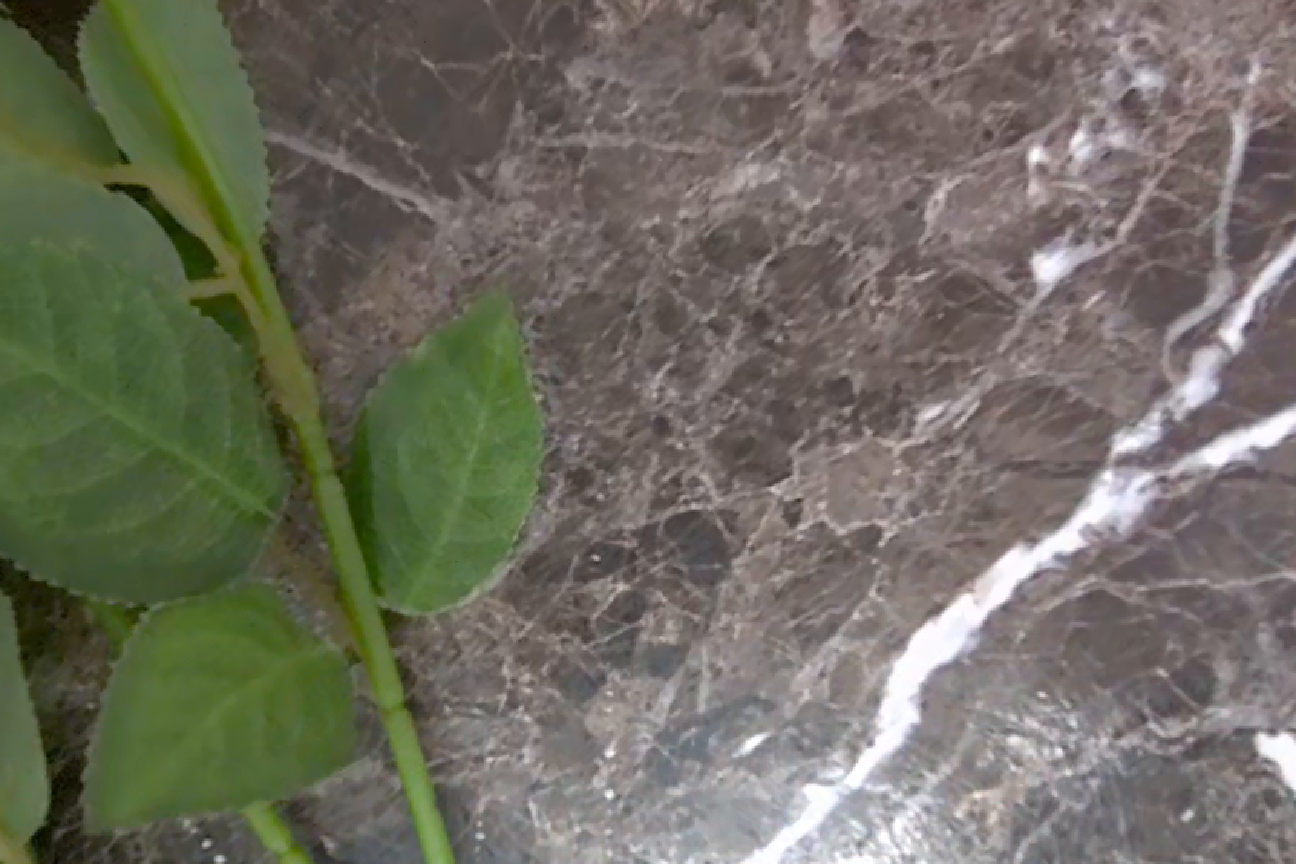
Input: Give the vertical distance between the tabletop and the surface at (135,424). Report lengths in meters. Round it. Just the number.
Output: 0.03
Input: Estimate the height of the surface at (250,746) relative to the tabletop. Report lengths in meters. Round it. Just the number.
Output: 0.04
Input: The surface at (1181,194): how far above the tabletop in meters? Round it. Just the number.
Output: 0.00
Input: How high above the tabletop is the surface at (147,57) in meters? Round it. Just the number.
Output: 0.02
